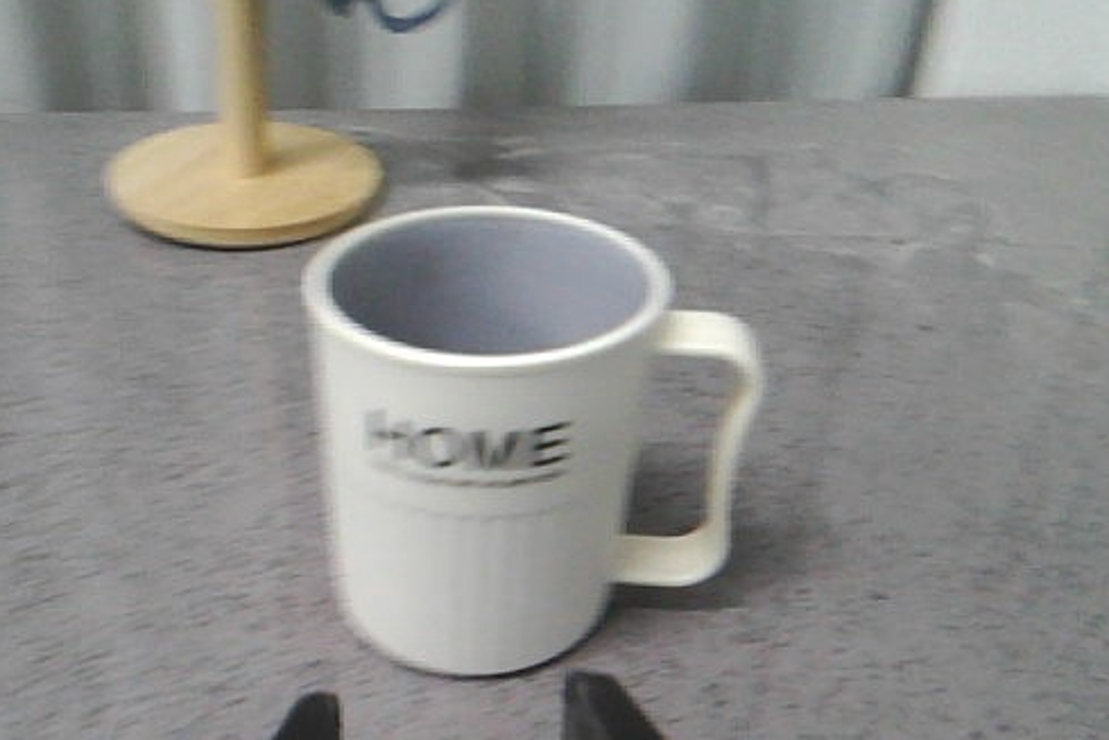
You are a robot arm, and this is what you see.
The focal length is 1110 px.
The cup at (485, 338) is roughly 105 millimetres across.
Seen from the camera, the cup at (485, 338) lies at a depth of 304 millimetres.
